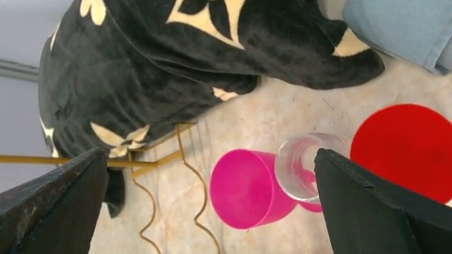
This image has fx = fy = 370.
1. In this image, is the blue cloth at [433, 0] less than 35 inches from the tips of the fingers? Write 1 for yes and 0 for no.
1
